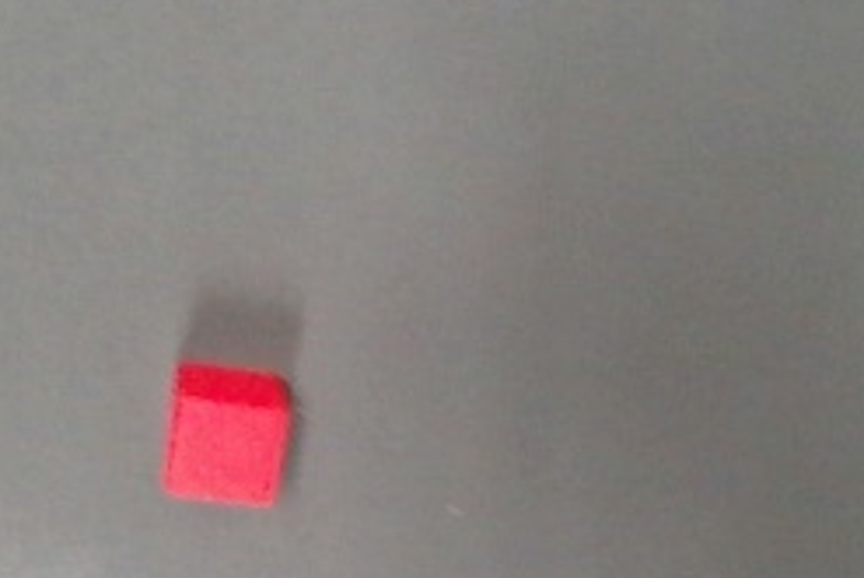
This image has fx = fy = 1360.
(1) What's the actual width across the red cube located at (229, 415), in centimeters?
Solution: Approx. 3.9cm
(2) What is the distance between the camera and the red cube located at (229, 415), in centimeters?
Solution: Approx. 44.7cm
